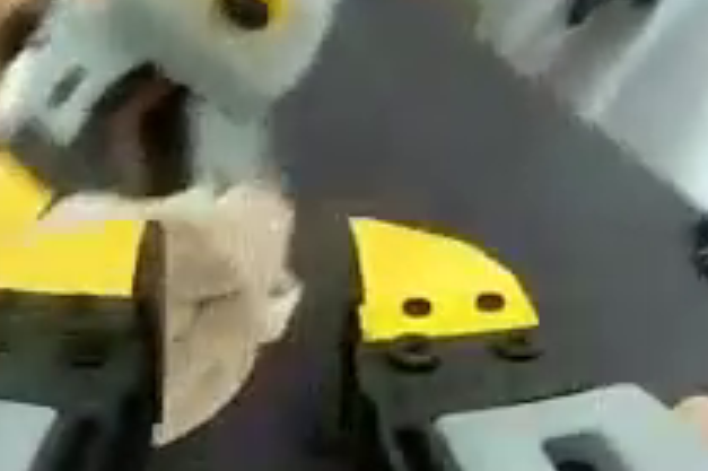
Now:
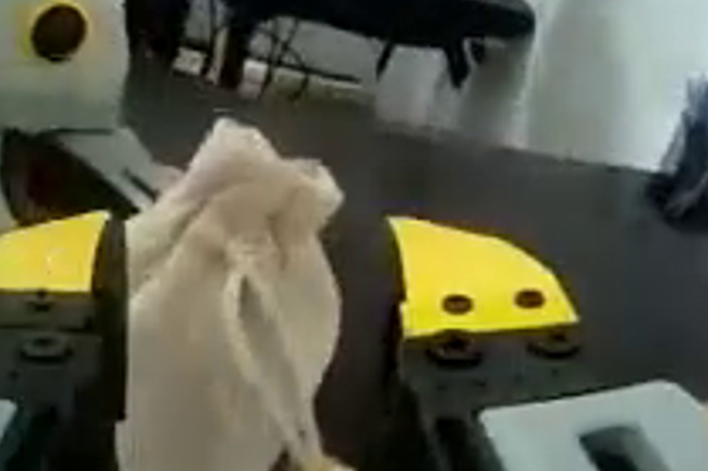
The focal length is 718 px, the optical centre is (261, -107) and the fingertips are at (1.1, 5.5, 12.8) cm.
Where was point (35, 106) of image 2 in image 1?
[194, 62]
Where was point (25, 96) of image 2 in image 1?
[189, 47]
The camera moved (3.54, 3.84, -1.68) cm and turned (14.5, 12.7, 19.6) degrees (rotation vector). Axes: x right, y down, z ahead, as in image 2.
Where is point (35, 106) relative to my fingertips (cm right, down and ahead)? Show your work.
In image 1: (194, 62)
Lens distortion: too large to triangulate
Depth ≈ 24.8 cm
Right of the camera ≈ -8.4 cm
Down from the camera ≈ 7.9 cm
Offset = (right, down, depth) - fingertips = (-8.4, 7.9, 24.8) - (1.1, 5.5, 12.8) = (-9.5, 2.4, 12.0) cm
Would the fingertips close on that exact spot? no
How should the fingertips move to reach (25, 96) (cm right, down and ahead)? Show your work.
In image 1: (189, 47)
Lens distortion: too large to triangulate
Depth ≈ 24.5 cm
Right of the camera ≈ -8.6 cm
Down from the camera ≈ 7.4 cm
Offset = (right, down, depth) - fingertips = (-8.6, 7.4, 24.5) - (1.1, 5.5, 12.8) = (-9.7, 1.9, 11.7) cm
Would the fingertips close on that exact spot? no
